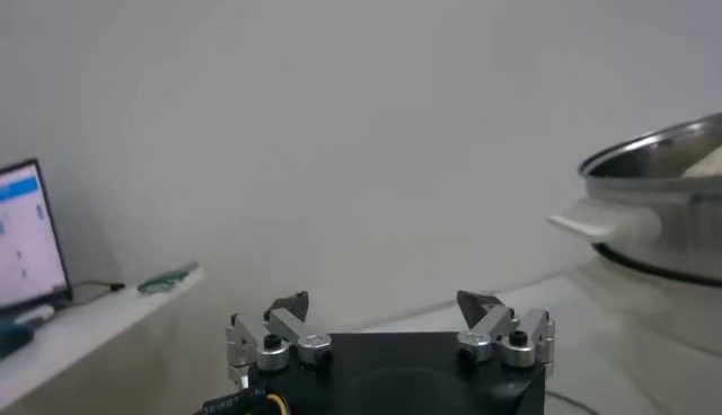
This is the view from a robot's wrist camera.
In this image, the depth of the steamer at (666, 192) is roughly 23.7 centimetres.
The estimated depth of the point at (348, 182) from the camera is 63.2 centimetres.
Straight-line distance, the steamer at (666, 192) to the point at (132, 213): 75.7 centimetres.
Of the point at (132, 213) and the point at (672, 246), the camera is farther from the point at (132, 213).
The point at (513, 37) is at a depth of 57.5 centimetres.
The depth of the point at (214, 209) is 65.8 centimetres.
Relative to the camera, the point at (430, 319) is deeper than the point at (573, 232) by 33.6 centimetres.
